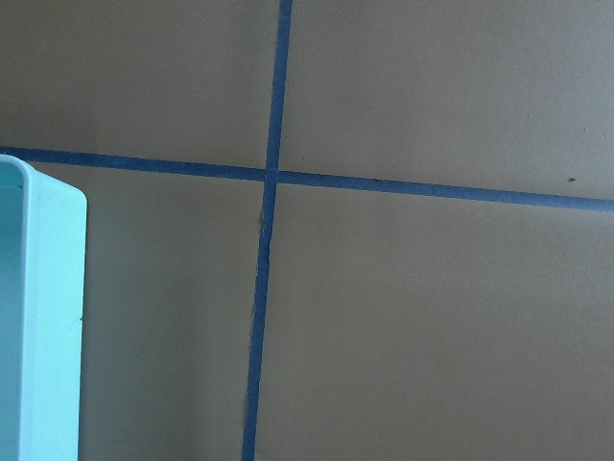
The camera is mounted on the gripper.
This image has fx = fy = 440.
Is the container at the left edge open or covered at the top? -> It is open at the top, with no lid in view.
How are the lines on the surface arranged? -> They cross at nearly right angles, dividing the surface into large rectangles like a grid.
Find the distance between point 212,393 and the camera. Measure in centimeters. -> 35.8 cm
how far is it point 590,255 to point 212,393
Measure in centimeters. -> 34.1 cm
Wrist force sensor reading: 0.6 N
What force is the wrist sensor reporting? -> 0.6 N
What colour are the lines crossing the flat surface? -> Dark blue
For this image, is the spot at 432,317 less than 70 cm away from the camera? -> Yes
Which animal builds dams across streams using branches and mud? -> The beaver
